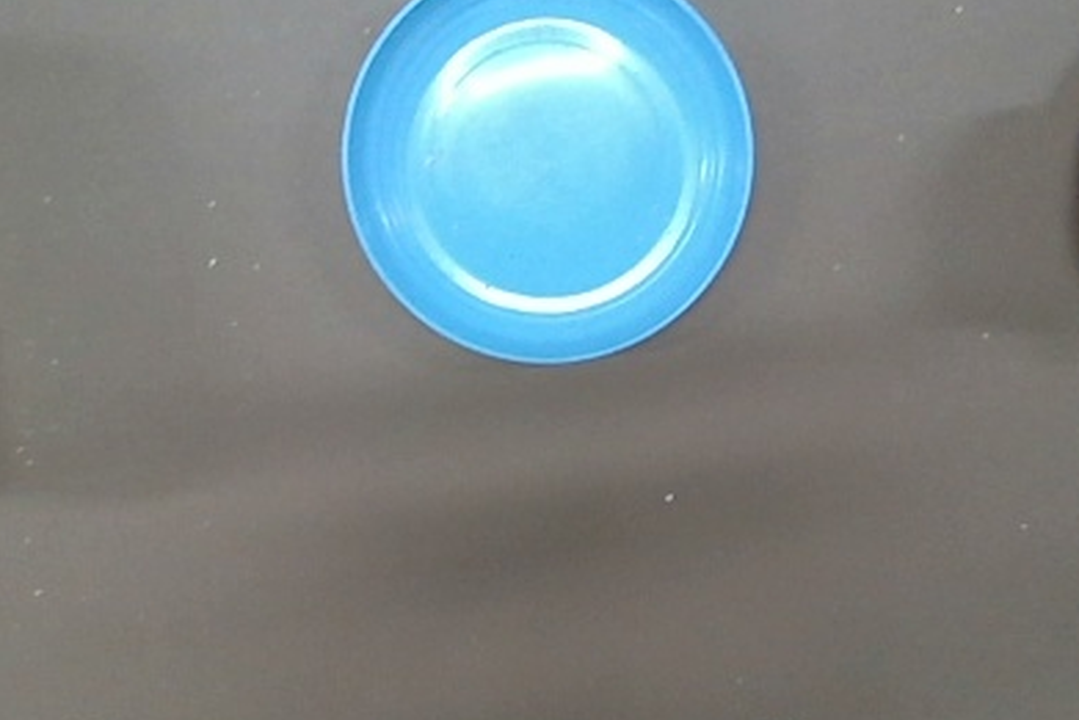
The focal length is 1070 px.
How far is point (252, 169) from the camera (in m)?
0.545
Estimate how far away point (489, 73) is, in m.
0.524
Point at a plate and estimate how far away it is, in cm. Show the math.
Position in the image: (547, 136)
Edges: (343, 155), (751, 155)
Size in pixels = 751 - 343 = 408 px
Real size ≈ 19.8 cm
Distance from the camera = focal length · real size / size in pixels = 1070 · 19.8 / 408 = 51.9 cm
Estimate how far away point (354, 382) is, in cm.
56.6
